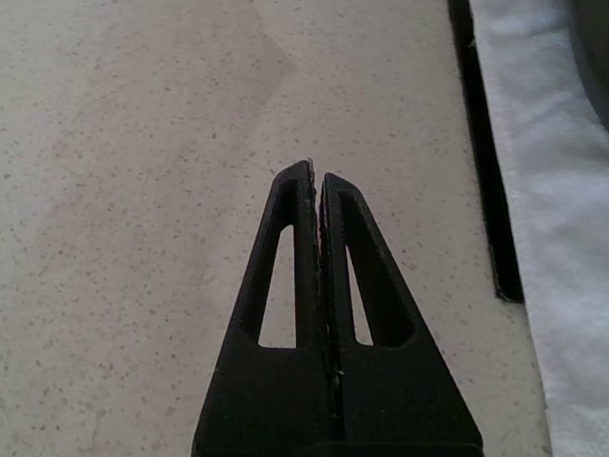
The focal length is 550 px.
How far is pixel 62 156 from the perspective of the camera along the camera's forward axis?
33.1cm

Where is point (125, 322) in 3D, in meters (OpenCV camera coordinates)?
(-0.095, 0.050, 0.288)

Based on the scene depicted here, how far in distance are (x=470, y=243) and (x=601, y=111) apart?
11.1cm

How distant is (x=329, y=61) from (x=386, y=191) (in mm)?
116

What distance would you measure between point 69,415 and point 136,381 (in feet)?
0.115

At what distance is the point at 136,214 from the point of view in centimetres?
31.8

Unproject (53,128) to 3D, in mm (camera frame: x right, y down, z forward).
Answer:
(-163, -65, 341)

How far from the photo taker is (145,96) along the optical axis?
0.362m

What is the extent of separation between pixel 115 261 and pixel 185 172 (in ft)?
0.232

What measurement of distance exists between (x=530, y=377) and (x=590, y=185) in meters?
0.129

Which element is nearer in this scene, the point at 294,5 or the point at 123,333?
the point at 123,333

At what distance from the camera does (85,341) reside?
0.920ft

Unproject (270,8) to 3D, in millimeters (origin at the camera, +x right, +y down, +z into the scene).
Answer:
(-27, -171, 419)

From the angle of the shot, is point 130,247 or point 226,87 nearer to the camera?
point 130,247

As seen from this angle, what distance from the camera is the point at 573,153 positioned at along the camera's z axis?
0.361 m

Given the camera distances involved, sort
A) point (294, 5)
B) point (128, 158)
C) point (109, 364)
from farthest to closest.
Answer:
point (294, 5), point (128, 158), point (109, 364)

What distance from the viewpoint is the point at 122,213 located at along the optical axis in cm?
31.7

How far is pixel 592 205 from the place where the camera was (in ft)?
1.128

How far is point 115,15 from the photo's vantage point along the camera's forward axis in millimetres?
397

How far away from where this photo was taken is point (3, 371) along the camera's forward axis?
269mm

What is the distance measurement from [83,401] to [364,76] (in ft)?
0.907

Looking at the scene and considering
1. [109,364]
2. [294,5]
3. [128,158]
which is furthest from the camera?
[294,5]

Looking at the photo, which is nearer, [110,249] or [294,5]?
[110,249]
